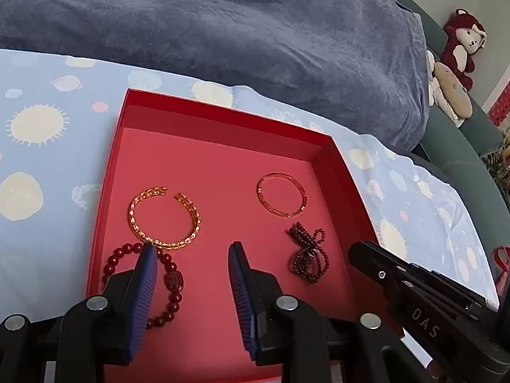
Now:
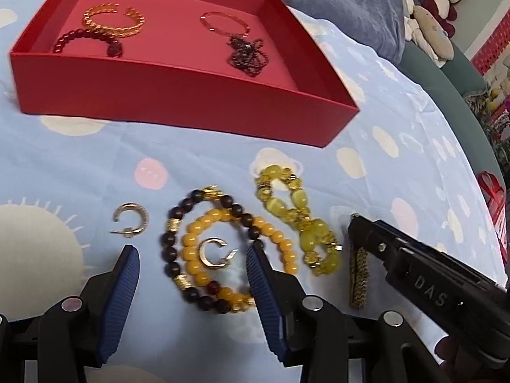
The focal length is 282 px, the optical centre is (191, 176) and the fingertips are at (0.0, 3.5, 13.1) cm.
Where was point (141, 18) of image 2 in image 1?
[195, 215]
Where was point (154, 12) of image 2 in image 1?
[202, 180]
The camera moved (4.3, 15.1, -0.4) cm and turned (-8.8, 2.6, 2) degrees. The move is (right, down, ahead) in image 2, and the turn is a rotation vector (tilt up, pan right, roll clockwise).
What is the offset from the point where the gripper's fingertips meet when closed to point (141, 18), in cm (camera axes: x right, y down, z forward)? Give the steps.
In image 1: (195, 215)
Lens distortion: too large to triangulate
Depth ≈ 24.4 cm
Right of the camera ≈ -5.0 cm
Down from the camera ≈ -15.6 cm
From the fingertips = (right, down, depth) − fingertips = (-5.0, -15.6, 24.4) − (0.0, 3.5, 13.1) = (-5.0, -19.1, 11.3) cm
Between the fingers? no
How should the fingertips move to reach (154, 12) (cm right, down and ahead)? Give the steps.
In image 1: (202, 180)
Lens distortion: too large to triangulate
Depth ≈ 27.1 cm
Right of the camera ≈ -4.1 cm
Down from the camera ≈ -18.1 cm
From the fingertips = (right, down, depth) − fingertips = (-4.1, -18.1, 27.1) − (0.0, 3.5, 13.1) = (-4.1, -21.6, 14.0) cm
Between the fingers? no
